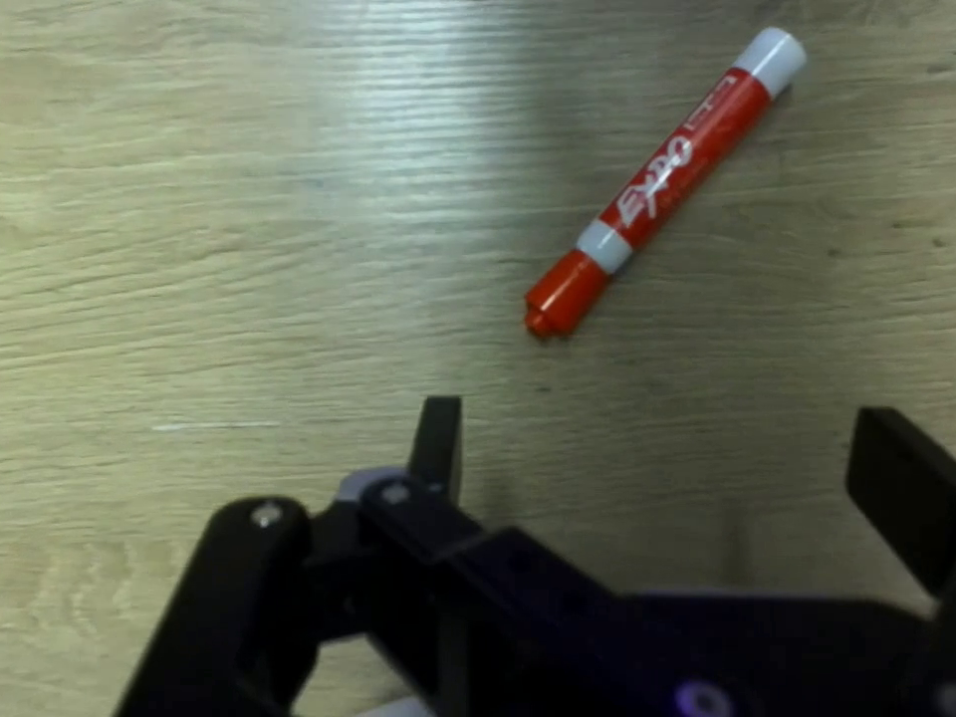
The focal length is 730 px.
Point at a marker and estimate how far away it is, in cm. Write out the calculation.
Location: (758, 78)
Edges: (532, 332), (792, 36)
Span in pixels = sqrt((792 - 532)**2 + (332 - 36)**2) = 394 px
Actual span ~ 12.1 cm
Distance from the camera = focal length * actual span / span in pixels = 730 * 12.1 / 394 = 22.4 cm
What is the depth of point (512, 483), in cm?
24.7
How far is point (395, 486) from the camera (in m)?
0.122
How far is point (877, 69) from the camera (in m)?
0.243
